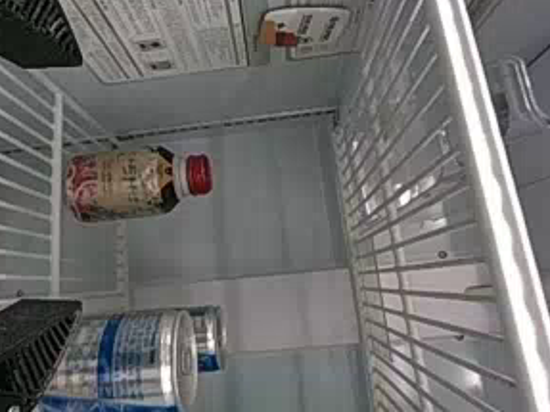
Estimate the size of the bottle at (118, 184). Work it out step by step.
Physical size ≈ 13.0 cm
Edge pixels: (65, 190), (210, 175)
Size in pixels = √((210 - 65)² + (190 - 175)²) = 146 px
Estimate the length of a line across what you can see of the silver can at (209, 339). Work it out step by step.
Physical size ≈ 5.0 cm
Edge pixels: (202, 307), (216, 370)
Size in pixels = √((216 - 202)² + (370 - 307)²) = 65 px
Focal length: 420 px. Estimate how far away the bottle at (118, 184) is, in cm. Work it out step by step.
Depth = focal length × physical size / size in pixels = 420 × 13.0 / 146 = 37.4 cm
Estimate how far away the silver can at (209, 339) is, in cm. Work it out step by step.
Depth = focal length × physical size / size in pixels = 420 × 5.0 / 65 = 32.3 cm
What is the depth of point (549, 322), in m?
0.151
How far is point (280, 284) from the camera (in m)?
0.491
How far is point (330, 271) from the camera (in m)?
0.487
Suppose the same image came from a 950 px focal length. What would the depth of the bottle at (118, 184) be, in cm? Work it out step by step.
Depth = focal length × physical size / size in pixels = 950 × 13.0 / 146 = 84.6 cm
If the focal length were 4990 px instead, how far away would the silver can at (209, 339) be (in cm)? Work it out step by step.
Depth = focal length × physical size / size in pixels = 4990 × 5.0 / 65 = 383.8 cm
